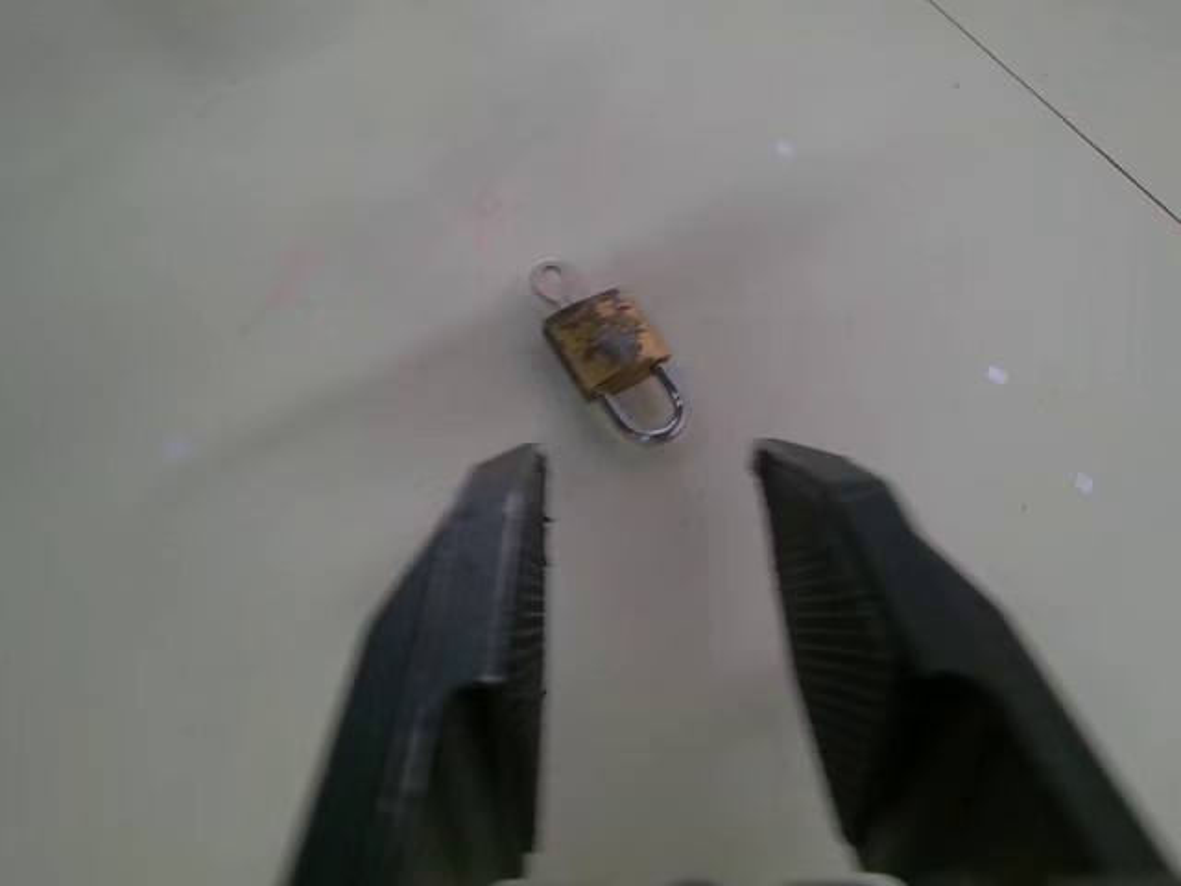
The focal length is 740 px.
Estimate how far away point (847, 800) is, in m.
0.071
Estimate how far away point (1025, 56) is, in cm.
23.7
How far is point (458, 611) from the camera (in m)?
0.066
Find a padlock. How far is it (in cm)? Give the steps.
Pixel: (600, 336)
Endpoints: (570, 376), (648, 321)
Size in the image = √((648 − 570)² + (376 − 321)²) = 95 px
True size ≈ 2.1 cm
Depth = focal length × true size / size in the image = 740 × 2.1 / 95 = 16.4 cm
